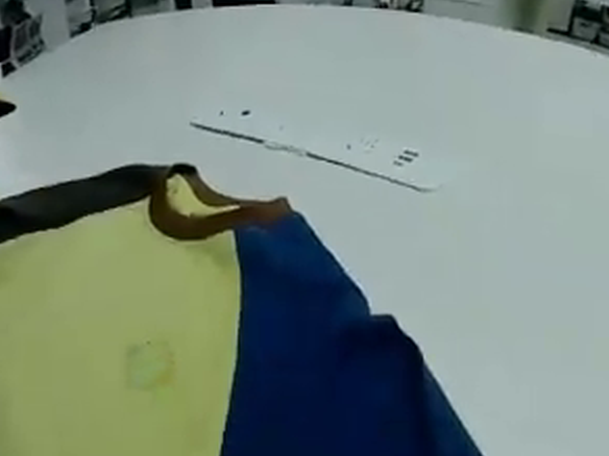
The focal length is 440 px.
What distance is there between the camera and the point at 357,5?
2795mm

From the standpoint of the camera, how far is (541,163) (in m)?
0.334

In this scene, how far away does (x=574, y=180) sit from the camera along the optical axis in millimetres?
311

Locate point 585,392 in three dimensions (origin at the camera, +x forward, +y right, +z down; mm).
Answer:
(169, 132, 78)

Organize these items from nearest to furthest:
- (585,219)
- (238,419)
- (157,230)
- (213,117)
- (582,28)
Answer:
(238,419) < (585,219) < (157,230) < (213,117) < (582,28)

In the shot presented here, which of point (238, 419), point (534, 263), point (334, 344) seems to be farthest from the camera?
point (534, 263)

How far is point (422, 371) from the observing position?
191 millimetres

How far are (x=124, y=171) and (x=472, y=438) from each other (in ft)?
1.219

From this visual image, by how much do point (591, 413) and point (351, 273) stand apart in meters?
0.154

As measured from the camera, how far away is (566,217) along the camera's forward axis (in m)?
0.274

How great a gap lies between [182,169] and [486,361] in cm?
28.6

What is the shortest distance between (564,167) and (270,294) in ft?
0.874

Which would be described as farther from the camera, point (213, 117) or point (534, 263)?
point (213, 117)

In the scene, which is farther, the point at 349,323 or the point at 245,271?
the point at 245,271

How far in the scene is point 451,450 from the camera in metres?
0.159

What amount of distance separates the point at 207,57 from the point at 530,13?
2276 mm

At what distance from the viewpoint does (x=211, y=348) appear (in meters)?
0.222

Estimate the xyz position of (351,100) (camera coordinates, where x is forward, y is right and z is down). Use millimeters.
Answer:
(466, 44, -139)

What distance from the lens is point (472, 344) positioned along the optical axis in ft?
0.671

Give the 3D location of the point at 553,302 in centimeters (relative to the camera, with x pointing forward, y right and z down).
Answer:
(21.6, 13.9, 4.0)

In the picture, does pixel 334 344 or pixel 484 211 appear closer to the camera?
pixel 334 344

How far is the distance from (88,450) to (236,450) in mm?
86

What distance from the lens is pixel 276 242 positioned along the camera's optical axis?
0.278 meters
